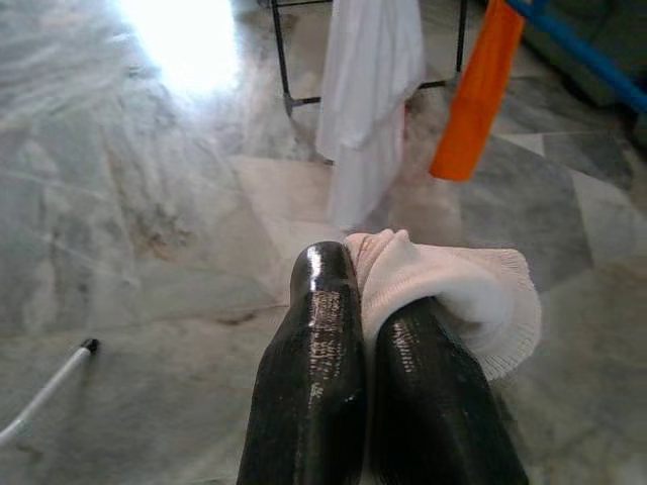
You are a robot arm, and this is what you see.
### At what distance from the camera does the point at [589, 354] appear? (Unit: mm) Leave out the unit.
844

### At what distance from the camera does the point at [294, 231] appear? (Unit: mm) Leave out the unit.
960

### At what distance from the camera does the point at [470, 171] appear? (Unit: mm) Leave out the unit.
908

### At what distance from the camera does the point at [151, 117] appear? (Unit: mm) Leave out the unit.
1205

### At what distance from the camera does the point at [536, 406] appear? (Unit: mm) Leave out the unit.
788

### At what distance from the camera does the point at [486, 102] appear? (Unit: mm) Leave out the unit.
789

